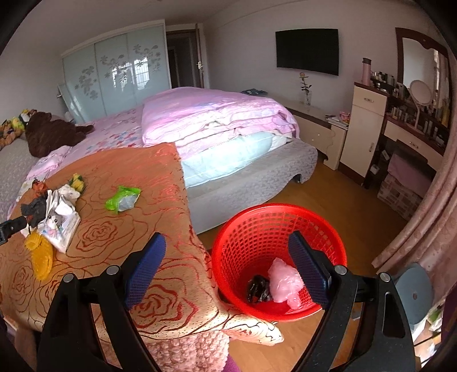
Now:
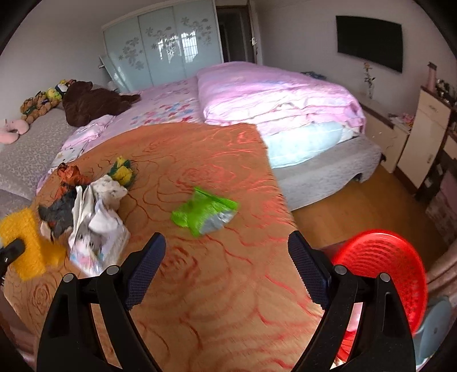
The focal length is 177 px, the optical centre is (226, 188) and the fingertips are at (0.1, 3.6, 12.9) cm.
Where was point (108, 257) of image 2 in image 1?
[65, 230]
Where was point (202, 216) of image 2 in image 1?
[119, 199]
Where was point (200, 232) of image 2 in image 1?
[119, 210]
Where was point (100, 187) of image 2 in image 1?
[62, 190]
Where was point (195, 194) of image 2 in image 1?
[118, 190]
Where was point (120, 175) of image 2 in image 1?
[76, 186]
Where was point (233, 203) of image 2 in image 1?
[138, 190]
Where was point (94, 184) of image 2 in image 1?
[59, 190]
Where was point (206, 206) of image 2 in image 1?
[121, 193]
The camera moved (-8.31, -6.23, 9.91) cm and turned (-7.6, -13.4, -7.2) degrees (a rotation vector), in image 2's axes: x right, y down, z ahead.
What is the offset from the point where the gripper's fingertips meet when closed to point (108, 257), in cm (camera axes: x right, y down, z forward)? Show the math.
Match in image 1: (65, 230)
Lens distortion: too large to triangulate
Estimated depth ≈ 14.0 cm
Right of the camera ≈ -12.2 cm
Down from the camera ≈ 7.0 cm
Offset = (right, down, depth) - fingertips = (-12.2, 7.0, 14.0) - (0.1, 3.6, 12.9) = (-12.3, 3.4, 1.1) cm
Between the fingers? no
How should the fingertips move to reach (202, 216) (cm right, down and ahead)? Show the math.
Match in image 1: (119, 199)
Lens distortion: large, but it has little effect on this depth
With the camera's turn undone = (119, 199) rotated by (7.6, 13.4, 7.2) degrees = (170, 166)
Disparity in y = 166 - 216 = -50 px
Pixels from centre = 166 - 188 = -22 px
Depth = (focal length × move down - pixels from centre × move ahead) / disparity = (177 × (-6.23) - (-22) × 9.91) / (-50) = (-1102.71 - (-218.02)) / (-50) = -884.69 / (-50) = 17.7 cm
Right of the camera = (x - centre x) × depth / focal length = (202 - 226) × 17.7 / 177 = -2.4 cm
Down from the camera = (y - centre y) × depth / focal length = (216 - 188) × 17.7 / 177 = 2.8 cm
Offset = (right, down, depth) - fingertips = (-2.4, 2.8, 17.7) - (0.1, 3.6, 12.9) = (-2.5, -0.8, 4.8) cm
Between the fingers? no
